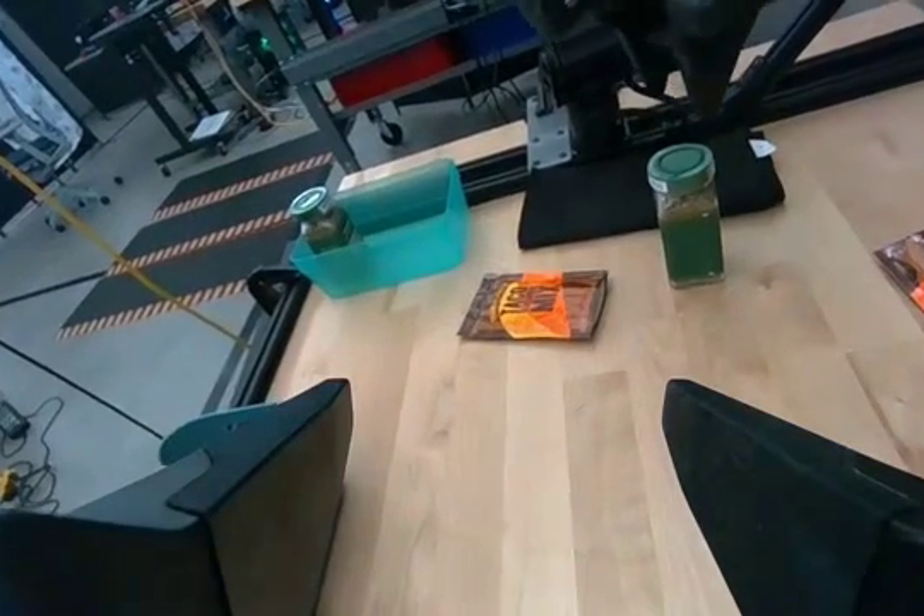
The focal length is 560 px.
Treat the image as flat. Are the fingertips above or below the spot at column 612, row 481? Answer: Above
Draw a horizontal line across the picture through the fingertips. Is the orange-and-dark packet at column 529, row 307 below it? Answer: No
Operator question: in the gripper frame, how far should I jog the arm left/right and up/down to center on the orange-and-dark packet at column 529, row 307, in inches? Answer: 2 inches right, 4 inches down
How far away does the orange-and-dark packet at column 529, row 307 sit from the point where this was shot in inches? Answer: Around 19 inches
